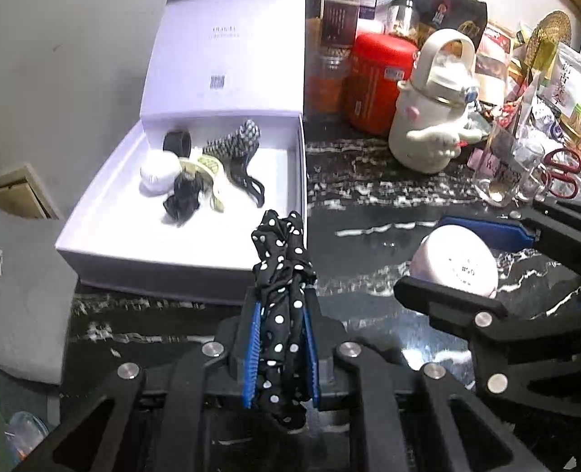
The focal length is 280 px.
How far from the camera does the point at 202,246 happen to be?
0.868 ft

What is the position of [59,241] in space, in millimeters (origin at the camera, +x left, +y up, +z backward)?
(207, -8, -186)

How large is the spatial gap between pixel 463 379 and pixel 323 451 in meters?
0.136

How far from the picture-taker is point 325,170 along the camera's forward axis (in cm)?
34.9

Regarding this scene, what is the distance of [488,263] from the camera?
11.8 centimetres

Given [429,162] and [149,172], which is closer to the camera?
[149,172]

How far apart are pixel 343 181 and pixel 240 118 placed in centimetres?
15.4

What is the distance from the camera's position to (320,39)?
349mm

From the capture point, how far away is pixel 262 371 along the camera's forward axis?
3.79 inches

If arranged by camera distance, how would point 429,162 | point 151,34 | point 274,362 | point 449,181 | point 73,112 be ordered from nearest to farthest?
1. point 274,362
2. point 429,162
3. point 449,181
4. point 151,34
5. point 73,112

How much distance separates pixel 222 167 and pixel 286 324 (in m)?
0.251

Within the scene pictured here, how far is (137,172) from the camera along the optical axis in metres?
0.325

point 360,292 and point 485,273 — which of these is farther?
point 360,292

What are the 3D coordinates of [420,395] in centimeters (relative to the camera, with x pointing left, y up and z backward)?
(-3.8, -4.6, -6.4)

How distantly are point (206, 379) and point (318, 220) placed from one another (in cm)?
23.9

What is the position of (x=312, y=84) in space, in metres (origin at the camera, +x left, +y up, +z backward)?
(-0.036, 0.237, -0.388)

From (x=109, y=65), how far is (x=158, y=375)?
62.6 cm

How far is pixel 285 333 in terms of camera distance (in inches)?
3.95

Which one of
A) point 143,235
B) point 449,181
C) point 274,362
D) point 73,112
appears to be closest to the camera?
point 274,362

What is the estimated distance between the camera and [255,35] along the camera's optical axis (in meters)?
0.306

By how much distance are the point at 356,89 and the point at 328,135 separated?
86mm

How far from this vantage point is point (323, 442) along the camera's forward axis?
163 mm

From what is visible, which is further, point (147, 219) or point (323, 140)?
point (323, 140)
